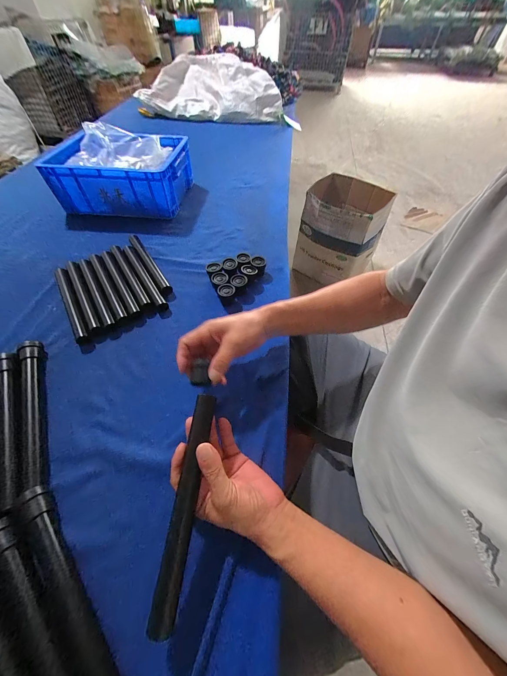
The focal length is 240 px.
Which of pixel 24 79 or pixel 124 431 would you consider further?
pixel 24 79

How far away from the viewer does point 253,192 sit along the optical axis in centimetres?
81.6

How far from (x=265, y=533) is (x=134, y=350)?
346 millimetres

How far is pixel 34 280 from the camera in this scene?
539 mm

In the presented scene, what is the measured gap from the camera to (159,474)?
33.0 cm

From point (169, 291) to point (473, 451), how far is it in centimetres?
52.2

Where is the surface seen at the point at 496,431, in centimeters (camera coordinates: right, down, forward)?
(18.7, 7.2, 18.8)

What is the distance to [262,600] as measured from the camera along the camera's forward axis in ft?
0.900

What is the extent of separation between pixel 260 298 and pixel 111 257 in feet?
1.139

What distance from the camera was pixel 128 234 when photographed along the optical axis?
65.4 cm

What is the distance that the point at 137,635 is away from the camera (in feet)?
0.834

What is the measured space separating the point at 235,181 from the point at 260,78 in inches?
34.39

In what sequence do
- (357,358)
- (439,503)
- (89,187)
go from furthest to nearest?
1. (89,187)
2. (357,358)
3. (439,503)

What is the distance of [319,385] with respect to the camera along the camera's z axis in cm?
51.0

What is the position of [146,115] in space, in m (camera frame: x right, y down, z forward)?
(-0.491, -1.020, 1.120)

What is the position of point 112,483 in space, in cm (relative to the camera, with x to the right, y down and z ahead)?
(-19.1, 19.7, 33.1)

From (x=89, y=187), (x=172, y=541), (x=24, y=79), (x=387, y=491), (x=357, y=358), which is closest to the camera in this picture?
(x=172, y=541)

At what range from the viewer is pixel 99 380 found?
409 millimetres

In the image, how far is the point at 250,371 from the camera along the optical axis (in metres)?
0.423

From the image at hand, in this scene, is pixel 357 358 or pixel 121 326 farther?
pixel 357 358

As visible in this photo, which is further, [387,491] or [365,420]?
[365,420]

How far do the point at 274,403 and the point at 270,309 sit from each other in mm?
154

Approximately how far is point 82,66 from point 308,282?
7.401 ft
